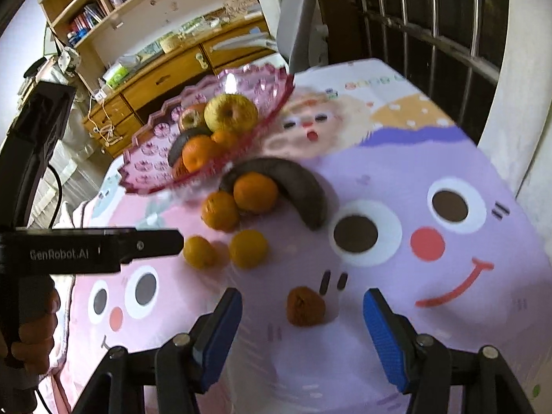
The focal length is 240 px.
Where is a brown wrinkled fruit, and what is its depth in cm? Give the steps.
Pixel: (304, 305)
Endpoints: (286, 306), (325, 306)
Apparent size = 325 - 286 = 39 px
Real size ~ 2.9 cm
Depth = focal length * real size / apparent size = 240 * 2.9 / 39 = 17.8 cm
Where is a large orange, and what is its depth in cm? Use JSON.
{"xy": [200, 149], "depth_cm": 23.5}
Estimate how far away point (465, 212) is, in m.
0.197
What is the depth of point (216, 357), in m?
0.078
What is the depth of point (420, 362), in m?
0.066
